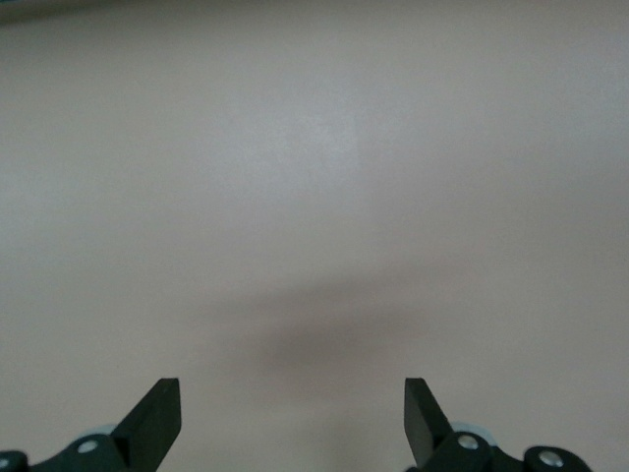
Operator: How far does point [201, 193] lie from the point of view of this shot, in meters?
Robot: 0.599
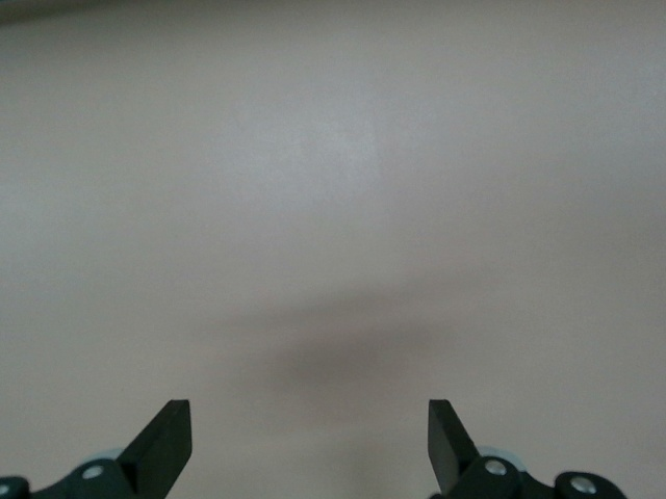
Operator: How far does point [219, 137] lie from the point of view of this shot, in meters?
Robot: 0.582
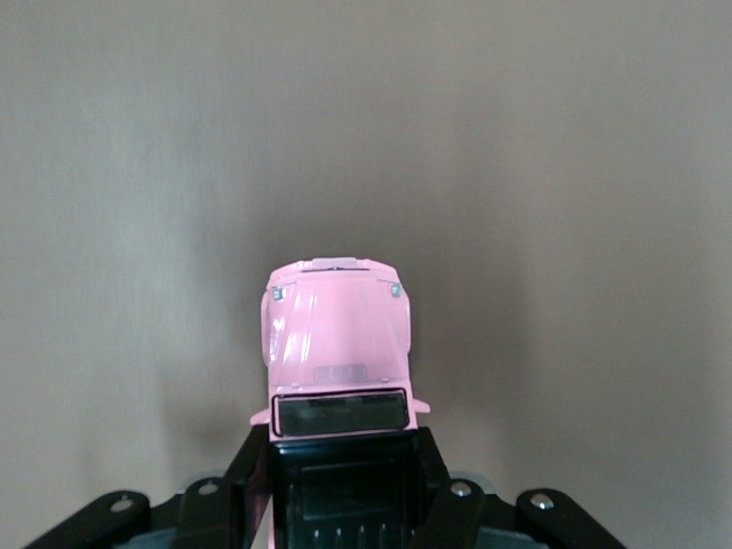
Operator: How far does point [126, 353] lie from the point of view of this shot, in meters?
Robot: 0.159
